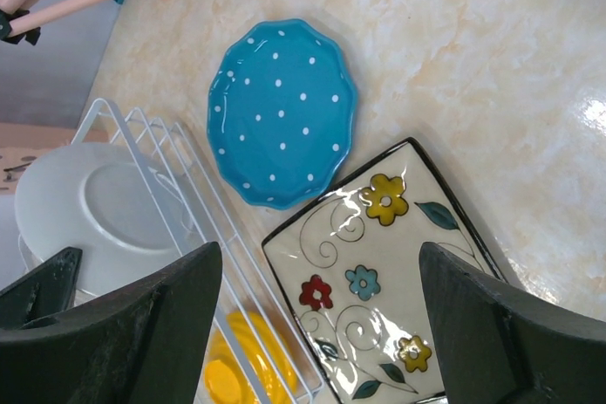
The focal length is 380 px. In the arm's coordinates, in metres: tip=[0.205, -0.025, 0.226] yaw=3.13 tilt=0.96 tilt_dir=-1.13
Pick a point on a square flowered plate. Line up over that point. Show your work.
Square flowered plate: at (342, 250)
Going straight down, the gripper lands at: (449, 212)
Error right in the image ≈ -0.108 m
Error up in the image ≈ -0.044 m
Image right, in the arm's axes = (cos(yaw), sin(yaw)) = (cos(3.13), sin(3.13)) = (-1.000, 0.012)
Image up, in the arm's axes = (-sin(yaw), cos(yaw)) = (-0.012, -1.000)
Move = error right · image right + error up · image up = -0.108 · (-1.000, 0.012) + (-0.044) · (-0.012, -1.000) = (0.109, 0.043) m
Target = tip + move = (0.205, -0.025) + (0.109, 0.043) = (0.314, 0.018) m
Distance to move = √(0.109² + 0.043²) = 0.117 m
Lined up before the move (within 0.02 m)? 0.117 ≥ 0.02, so no
